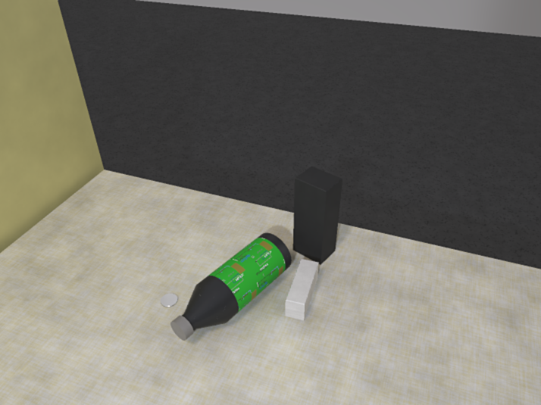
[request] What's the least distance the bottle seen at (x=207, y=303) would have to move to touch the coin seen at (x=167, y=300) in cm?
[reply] 4.0
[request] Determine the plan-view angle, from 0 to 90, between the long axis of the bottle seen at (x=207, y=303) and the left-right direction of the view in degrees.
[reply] 50
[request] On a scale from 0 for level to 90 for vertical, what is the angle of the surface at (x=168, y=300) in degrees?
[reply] 0
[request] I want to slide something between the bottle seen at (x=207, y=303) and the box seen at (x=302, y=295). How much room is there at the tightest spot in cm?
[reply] 1.3
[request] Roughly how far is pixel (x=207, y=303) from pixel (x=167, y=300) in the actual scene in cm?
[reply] 10.3
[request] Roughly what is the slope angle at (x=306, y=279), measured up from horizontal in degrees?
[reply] 0
